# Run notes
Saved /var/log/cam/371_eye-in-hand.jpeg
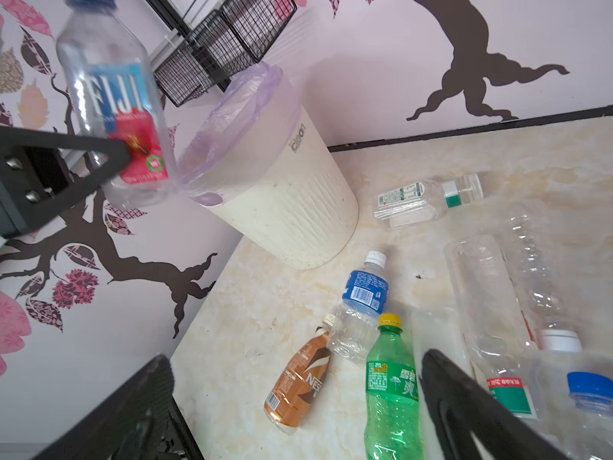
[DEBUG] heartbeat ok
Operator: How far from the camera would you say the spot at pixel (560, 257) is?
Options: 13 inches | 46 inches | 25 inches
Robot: 13 inches
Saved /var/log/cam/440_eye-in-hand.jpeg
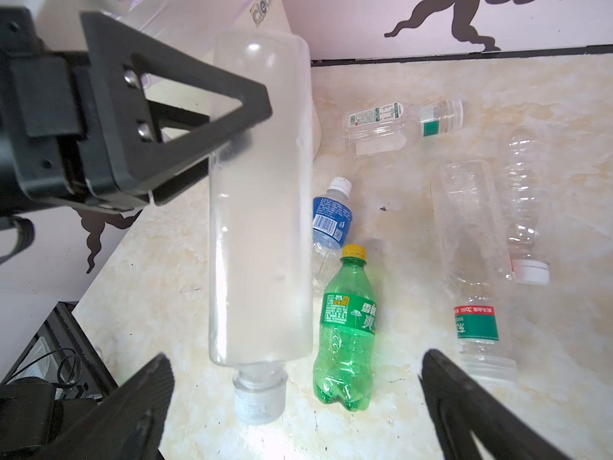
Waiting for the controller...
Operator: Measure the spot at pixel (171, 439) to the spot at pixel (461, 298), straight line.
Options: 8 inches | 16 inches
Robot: 16 inches
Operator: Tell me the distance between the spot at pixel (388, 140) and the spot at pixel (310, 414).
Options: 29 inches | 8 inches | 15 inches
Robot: 15 inches
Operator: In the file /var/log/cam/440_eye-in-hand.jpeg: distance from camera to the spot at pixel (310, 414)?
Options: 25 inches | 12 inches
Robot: 12 inches
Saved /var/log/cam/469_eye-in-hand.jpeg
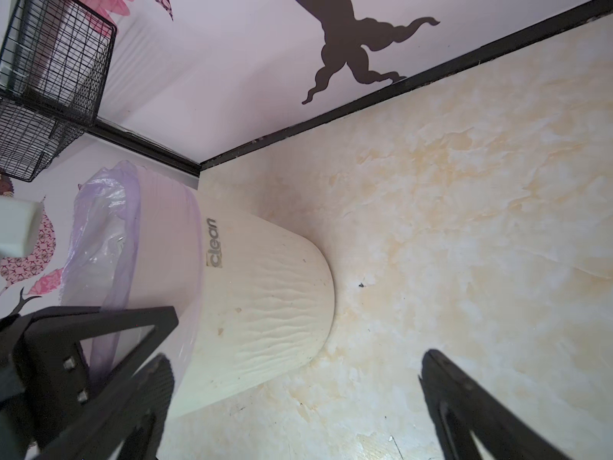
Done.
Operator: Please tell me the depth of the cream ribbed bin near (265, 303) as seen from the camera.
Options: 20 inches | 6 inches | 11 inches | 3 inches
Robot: 11 inches
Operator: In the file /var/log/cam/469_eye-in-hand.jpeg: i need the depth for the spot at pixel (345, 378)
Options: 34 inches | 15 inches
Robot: 15 inches
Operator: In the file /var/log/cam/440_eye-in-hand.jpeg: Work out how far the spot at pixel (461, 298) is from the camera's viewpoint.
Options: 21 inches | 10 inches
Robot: 10 inches
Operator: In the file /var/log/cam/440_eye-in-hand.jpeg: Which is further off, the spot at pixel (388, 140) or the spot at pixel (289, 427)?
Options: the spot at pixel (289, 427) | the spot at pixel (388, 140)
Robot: the spot at pixel (388, 140)
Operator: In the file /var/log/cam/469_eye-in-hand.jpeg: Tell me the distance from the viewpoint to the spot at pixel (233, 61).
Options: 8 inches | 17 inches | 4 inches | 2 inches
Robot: 17 inches
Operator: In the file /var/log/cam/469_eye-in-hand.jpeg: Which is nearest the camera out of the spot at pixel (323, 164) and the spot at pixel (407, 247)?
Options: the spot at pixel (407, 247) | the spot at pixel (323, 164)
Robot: the spot at pixel (407, 247)
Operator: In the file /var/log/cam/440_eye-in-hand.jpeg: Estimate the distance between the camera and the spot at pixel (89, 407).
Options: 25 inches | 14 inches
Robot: 14 inches
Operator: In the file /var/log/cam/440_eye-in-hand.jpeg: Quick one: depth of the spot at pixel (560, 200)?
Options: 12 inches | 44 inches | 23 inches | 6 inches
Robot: 12 inches
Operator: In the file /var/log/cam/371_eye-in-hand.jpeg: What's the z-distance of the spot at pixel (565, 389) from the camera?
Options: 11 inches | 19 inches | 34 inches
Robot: 11 inches
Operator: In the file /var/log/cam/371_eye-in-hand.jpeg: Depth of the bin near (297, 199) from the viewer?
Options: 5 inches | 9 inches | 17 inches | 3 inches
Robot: 17 inches
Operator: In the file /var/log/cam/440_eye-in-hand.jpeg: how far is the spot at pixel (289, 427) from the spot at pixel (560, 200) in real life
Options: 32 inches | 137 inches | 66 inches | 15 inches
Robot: 15 inches
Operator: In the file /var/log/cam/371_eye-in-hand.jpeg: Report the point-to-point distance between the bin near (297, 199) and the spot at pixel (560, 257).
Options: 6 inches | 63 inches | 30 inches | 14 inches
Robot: 14 inches
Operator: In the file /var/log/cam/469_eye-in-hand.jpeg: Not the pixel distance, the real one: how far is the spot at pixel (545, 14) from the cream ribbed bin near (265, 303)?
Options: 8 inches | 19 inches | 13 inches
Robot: 19 inches
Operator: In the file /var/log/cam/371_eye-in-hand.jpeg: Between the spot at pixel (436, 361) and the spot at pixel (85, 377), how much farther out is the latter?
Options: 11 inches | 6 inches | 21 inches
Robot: 21 inches
